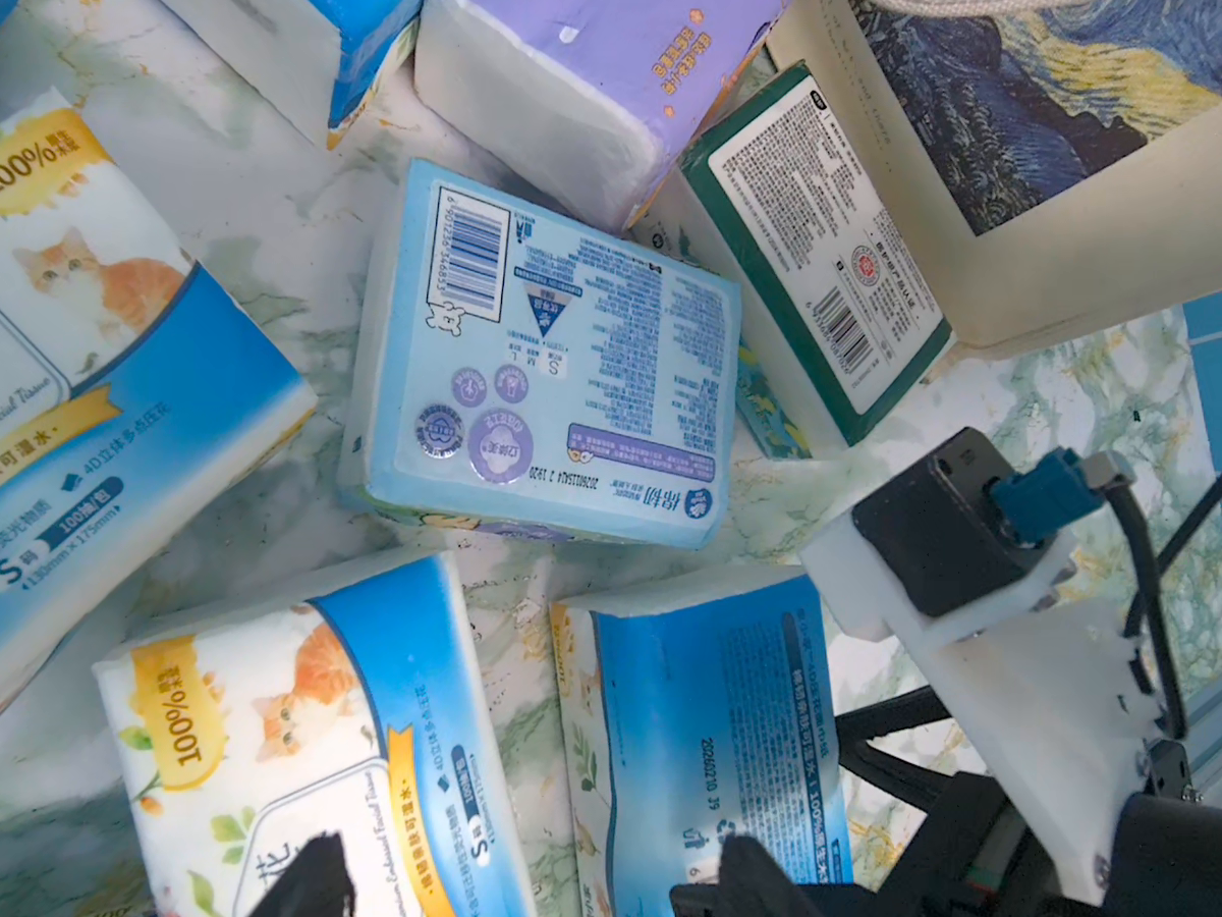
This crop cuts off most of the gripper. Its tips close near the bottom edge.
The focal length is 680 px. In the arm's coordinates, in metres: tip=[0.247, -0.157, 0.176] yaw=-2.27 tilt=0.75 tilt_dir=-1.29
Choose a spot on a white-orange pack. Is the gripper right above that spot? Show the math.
White-orange pack: pixel (313, 760)
Where the gripper would land: (351, 739)
Error right in the image ≈ -0.010 m
Error up in the image ≈ -0.005 m
Image right, in the arm's axes = (cos(yaw), sin(yaw)) = (cos(-2.27), sin(-2.27)) = (-0.644, -0.765)
Image up, in the arm's axes = (-sin(yaw), cos(yaw)) = (0.765, -0.644)
Move = error right * image right + error up * image up = -0.010 * (-0.644, -0.765) + (-0.005) * (0.765, -0.644) = (0.003, 0.011) m
Target = tip + move = (0.247, -0.157) + (0.003, 0.011) = (0.250, -0.146) m
Length of the move = sqrt(0.003^2 + 0.011^2) = 0.011 m
Lined up (within 0.02 m)? 0.011 < 0.02, so yes
